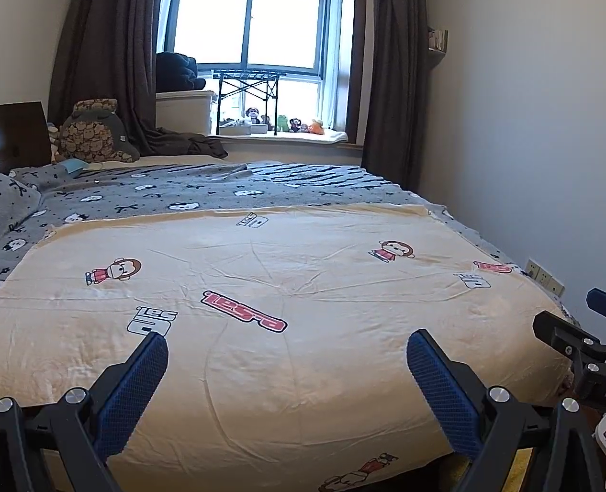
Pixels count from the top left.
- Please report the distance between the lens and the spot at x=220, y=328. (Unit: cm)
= 37.5
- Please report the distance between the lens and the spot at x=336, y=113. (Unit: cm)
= 208.1
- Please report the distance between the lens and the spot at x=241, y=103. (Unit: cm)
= 229.5
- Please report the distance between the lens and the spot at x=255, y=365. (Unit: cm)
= 32.4
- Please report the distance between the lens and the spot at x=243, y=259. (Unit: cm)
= 56.1
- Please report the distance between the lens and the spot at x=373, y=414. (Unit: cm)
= 29.1
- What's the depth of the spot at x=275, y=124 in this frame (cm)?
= 232.9
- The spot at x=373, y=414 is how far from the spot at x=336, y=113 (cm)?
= 216.6
